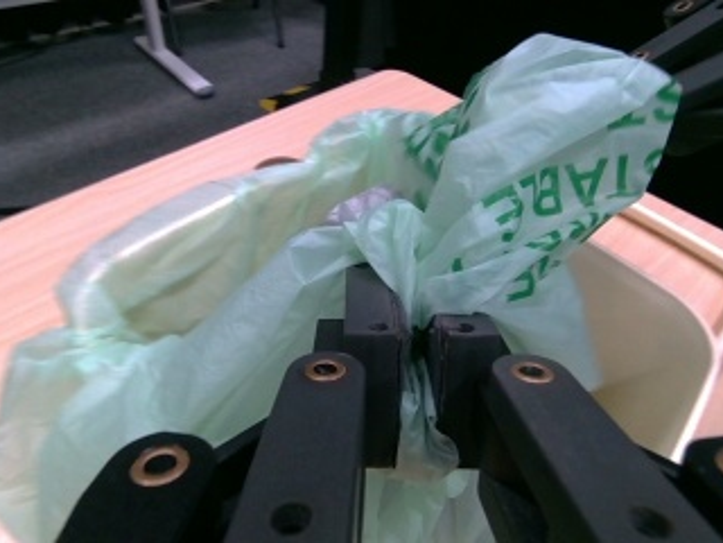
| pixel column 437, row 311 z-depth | 10.2 cm. |
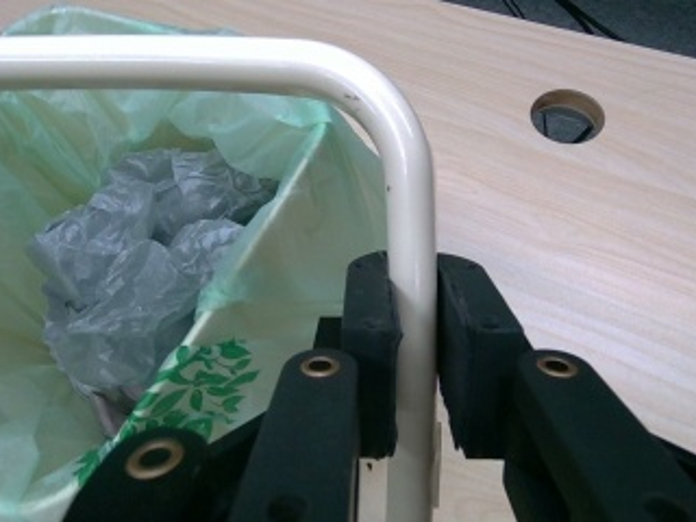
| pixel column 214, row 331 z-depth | 13.3 cm. |
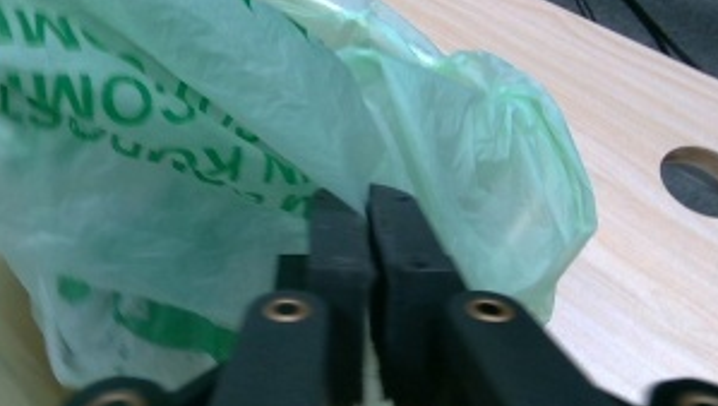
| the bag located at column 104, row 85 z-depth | 8.8 cm. |
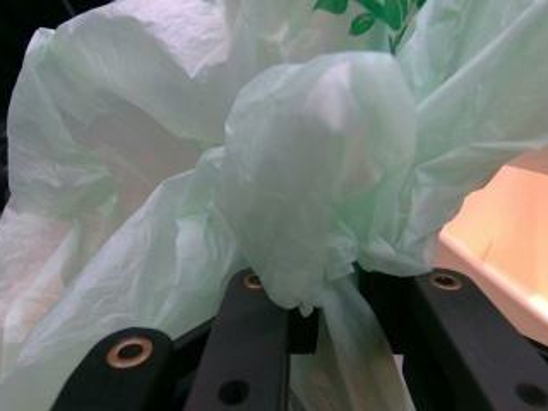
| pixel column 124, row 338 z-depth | 6.5 cm. |
